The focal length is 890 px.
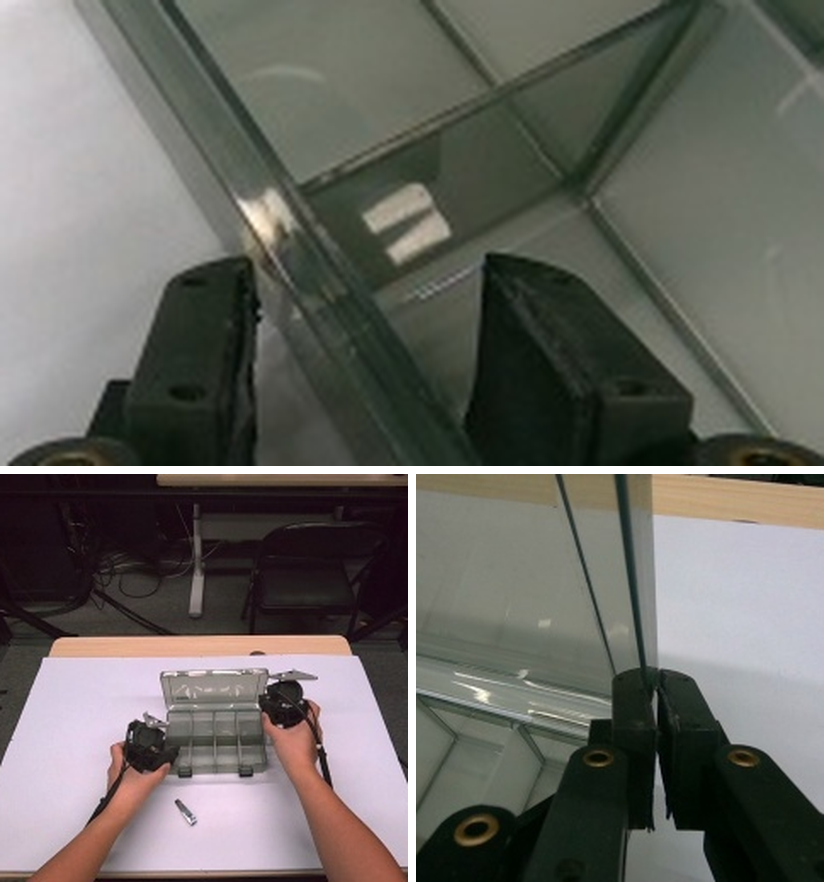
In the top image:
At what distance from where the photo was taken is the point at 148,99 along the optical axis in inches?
4.74

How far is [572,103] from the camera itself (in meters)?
0.10

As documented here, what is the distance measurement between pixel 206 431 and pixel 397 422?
16 millimetres

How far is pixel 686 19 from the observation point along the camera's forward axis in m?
0.09

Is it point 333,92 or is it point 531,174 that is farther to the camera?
point 333,92

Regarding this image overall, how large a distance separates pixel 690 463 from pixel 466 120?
35mm

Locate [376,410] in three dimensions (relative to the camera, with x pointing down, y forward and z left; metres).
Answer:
(0.015, 0.074, 0.003)

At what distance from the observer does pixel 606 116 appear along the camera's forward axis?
0.11 meters

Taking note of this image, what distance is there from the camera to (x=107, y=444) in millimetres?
65

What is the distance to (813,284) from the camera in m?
0.10

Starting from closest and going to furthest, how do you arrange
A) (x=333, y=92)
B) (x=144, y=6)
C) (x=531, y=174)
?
(x=144, y=6)
(x=531, y=174)
(x=333, y=92)

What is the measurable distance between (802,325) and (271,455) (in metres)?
0.06

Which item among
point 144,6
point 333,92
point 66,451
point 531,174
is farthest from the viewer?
point 333,92

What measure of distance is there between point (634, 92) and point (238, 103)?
4.9 cm

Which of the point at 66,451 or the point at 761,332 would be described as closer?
the point at 66,451

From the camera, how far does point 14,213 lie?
0.377 ft

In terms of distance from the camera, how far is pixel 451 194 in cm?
9.6

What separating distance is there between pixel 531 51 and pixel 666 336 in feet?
0.14

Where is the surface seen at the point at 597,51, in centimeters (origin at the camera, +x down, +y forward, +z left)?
(-1.7, 8.8, -1.7)

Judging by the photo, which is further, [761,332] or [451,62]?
[451,62]

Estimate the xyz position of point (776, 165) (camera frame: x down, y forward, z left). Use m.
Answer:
(-0.007, 0.097, -0.037)

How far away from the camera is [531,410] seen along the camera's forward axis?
8.1 cm

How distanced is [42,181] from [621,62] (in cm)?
7.6
